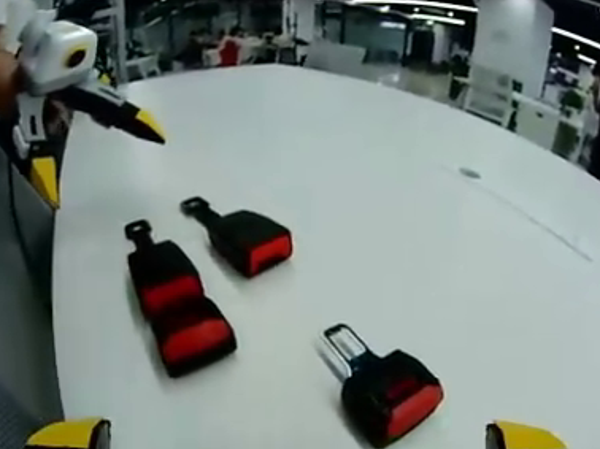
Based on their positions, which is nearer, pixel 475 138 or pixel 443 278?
pixel 443 278

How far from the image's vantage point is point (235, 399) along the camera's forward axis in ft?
0.617

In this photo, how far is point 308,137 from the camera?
2.065 feet

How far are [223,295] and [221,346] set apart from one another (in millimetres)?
66

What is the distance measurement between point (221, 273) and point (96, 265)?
131 mm

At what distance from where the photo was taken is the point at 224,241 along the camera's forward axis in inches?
11.53

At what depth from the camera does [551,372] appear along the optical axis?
0.206 m

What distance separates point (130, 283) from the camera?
271 mm

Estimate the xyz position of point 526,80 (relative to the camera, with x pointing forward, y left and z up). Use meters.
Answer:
(3.727, -3.216, 2.163)

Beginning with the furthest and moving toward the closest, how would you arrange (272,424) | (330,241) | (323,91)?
1. (323,91)
2. (330,241)
3. (272,424)

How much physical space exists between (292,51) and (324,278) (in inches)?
204.24

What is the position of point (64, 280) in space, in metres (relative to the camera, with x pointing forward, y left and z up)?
(0.266, 0.227, -0.047)

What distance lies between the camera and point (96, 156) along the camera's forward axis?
55.1 centimetres

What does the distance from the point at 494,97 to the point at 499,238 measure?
271.9cm

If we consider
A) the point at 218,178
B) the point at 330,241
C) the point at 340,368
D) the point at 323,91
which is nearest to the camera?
the point at 340,368

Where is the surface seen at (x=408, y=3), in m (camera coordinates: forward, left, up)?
(4.915, -1.963, 4.012)

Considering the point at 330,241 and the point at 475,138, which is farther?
the point at 475,138

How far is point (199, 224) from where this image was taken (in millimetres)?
355

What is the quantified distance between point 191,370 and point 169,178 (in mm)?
322

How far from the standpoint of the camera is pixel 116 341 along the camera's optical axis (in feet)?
0.707

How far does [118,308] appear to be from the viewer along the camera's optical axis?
24.4cm

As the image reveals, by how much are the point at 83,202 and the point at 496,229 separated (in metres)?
0.553

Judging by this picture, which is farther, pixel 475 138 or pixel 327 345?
pixel 475 138
